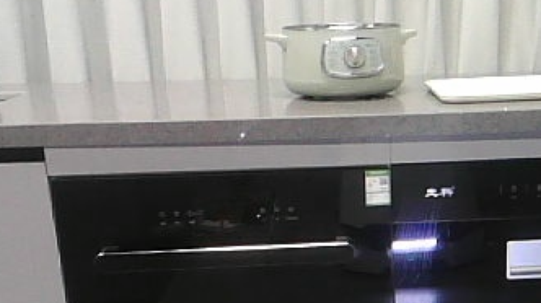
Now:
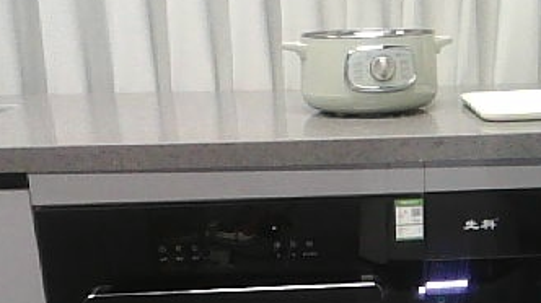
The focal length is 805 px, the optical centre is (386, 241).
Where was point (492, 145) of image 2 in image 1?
[449, 123]
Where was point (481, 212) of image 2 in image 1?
[440, 181]
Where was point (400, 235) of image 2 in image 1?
[369, 201]
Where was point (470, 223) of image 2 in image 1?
[430, 191]
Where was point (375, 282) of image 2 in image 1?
[348, 242]
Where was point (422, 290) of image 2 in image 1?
[390, 250]
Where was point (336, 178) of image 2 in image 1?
[314, 151]
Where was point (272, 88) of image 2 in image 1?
[257, 76]
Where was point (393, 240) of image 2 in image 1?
[363, 205]
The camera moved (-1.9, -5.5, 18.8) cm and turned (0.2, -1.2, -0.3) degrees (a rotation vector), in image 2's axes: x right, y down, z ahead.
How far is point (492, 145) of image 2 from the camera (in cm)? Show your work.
Same point in image 1: (449, 123)
Lens distortion: small
With the camera's turn undone = (449, 123) rotated by (-0.2, 1.2, 0.3) degrees = (467, 126)
Parallax in x = 467 − 492 = -25 px
Pixels from centre = 467 − 386 = 81 px
Depth = (focal length × move right − pixels from centre × move ahead) / parallax = (805 × (-1.9) − 81 × 18.8) / (-25) = (-1529.5 − 1522.8) / (-25) = -3052.3 / (-25) = 122.1 cm
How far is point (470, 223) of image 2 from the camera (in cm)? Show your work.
Same point in image 1: (430, 191)
Lens distortion: small
With the camera's turn undone = (430, 191) rotated by (-0.2, 1.2, 0.3) degrees = (447, 194)
Parallax in y = 194 − 223 = -29 px
Pixels from centre = 194 − 241 = -47 px
Depth = (focal length × move down − pixels from centre × move ahead) / parallax = (805 × (-5.5) − (-47) × 18.8) / (-29) = (-4427.5 − (-883.6)) / (-29) = -3543.9 / (-29) = 122.2 cm
